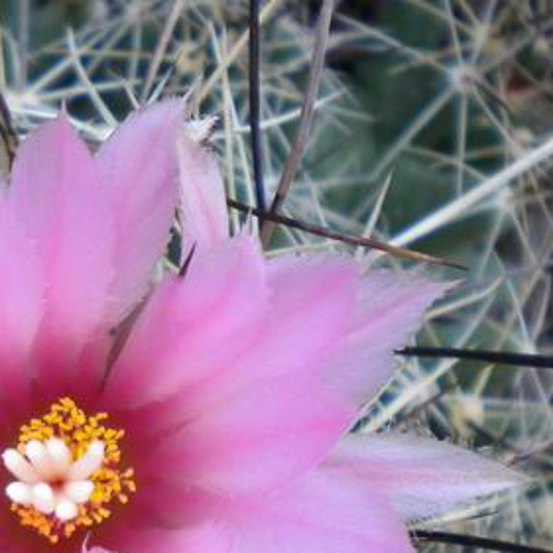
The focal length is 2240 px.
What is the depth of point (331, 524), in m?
0.180
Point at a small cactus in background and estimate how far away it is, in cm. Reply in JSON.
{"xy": [95, 58], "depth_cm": 25.1}
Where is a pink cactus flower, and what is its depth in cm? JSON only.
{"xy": [71, 469], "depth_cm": 19.6}
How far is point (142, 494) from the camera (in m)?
0.204
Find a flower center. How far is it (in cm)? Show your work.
Pixel: (67, 471)
Endpoints: (42, 534), (89, 416)
Apparent size = sqrt((89 - 42)^2 + (534 - 416)^2) = 127 px
Actual size: about 1.1 cm
Distance from the camera = focal length * actual size / apparent size = 2240 * 1.1 / 127 = 19.4 cm
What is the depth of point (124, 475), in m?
0.204
